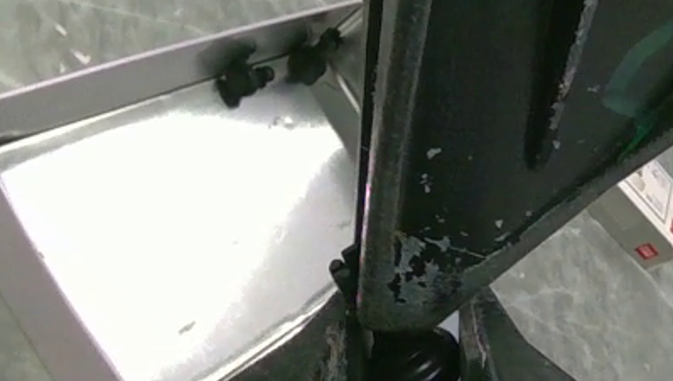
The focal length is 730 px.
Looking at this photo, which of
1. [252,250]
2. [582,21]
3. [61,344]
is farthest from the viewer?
[252,250]

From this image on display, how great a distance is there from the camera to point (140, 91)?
0.306 m

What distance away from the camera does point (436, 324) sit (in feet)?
0.383

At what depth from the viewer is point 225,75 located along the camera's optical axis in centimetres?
34.3

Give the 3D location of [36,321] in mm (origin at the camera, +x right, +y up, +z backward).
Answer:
(-95, -42, -249)

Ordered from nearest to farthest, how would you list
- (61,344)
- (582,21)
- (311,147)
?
(582,21) → (61,344) → (311,147)

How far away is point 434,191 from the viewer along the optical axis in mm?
105

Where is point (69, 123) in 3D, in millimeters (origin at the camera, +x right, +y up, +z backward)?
(-99, 25, -296)

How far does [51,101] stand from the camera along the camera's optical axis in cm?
26.3

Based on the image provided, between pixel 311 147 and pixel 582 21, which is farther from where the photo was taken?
pixel 311 147

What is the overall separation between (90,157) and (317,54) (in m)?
0.123

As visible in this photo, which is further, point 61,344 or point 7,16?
point 7,16

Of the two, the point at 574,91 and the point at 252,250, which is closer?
the point at 574,91

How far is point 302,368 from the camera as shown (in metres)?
0.096

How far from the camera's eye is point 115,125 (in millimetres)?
308

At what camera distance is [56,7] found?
31.6cm

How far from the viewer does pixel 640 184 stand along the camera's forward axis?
0.462 meters

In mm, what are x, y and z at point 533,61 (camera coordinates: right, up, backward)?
(27, 17, -96)

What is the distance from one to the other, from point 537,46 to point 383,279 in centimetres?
4.2

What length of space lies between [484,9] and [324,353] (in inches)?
1.99

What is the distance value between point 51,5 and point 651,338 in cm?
40.2

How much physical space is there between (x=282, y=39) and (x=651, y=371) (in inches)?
12.61

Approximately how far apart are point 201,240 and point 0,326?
0.080m
